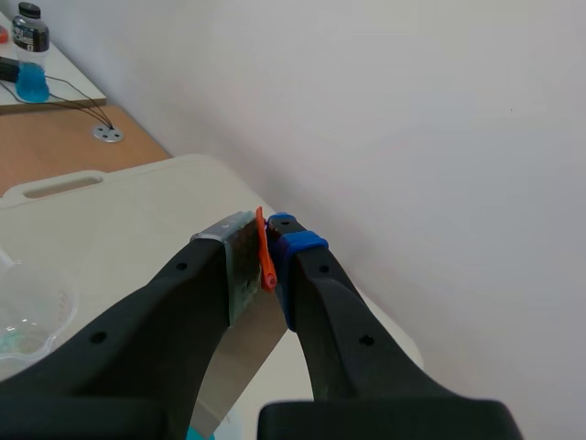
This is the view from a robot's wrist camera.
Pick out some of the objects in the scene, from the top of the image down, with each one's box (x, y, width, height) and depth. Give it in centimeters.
1. clear plastic bottle: [13, 2, 36, 101], 80.8 cm
2. white cutting board: [0, 155, 422, 285], 47.2 cm
3. clear plastic cup: [0, 250, 77, 130], 32.9 cm

